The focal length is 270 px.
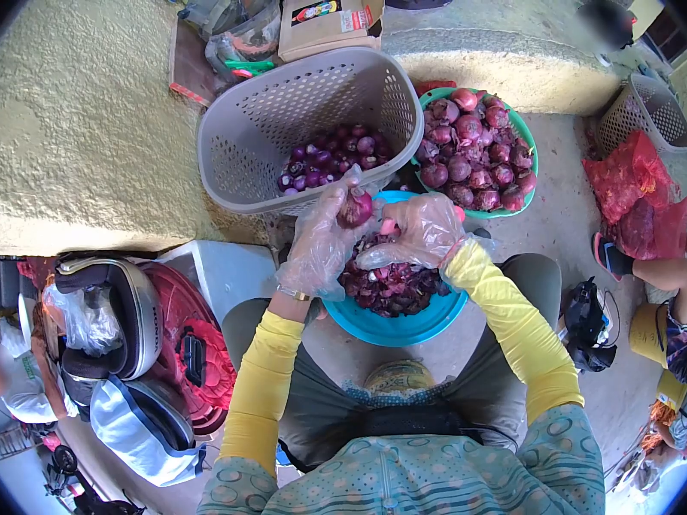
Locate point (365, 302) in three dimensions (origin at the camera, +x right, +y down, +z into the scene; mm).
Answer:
(65, 134, 781)

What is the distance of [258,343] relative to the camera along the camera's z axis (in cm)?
32.6

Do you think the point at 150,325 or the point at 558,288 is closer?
the point at 558,288

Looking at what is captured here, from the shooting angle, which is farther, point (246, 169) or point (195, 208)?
point (246, 169)

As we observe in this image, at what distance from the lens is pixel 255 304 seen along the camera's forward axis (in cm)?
42.2

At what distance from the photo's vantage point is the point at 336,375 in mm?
840

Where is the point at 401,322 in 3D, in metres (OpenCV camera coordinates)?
(0.164, 0.185, 0.726)

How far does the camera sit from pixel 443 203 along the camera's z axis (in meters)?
0.313

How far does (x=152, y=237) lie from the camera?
38.6 cm

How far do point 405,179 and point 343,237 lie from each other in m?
0.533

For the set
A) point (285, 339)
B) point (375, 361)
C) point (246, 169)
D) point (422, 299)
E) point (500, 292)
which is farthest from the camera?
point (375, 361)

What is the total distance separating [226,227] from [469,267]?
1.883 feet

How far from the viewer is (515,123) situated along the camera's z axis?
477mm

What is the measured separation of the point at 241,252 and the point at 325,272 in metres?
0.477

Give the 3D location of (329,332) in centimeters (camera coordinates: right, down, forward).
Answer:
(-4.6, 24.8, 85.5)

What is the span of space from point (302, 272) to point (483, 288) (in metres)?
0.221

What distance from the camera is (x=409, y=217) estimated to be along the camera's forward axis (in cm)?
30.7

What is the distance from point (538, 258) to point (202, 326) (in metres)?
0.620

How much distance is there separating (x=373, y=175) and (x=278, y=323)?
0.277 meters

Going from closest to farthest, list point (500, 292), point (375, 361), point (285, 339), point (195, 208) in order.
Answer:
point (500, 292) → point (285, 339) → point (195, 208) → point (375, 361)

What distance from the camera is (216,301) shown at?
1.644ft

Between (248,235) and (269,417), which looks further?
(248,235)

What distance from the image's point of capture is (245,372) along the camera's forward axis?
317 mm
